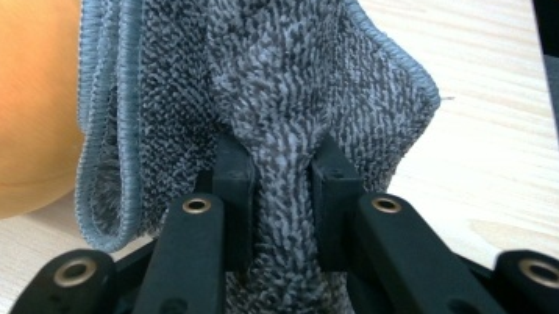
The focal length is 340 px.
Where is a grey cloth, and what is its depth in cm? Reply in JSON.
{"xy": [233, 46], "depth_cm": 8.3}
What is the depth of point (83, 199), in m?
0.108
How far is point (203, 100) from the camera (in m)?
0.093
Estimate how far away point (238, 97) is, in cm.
8.5
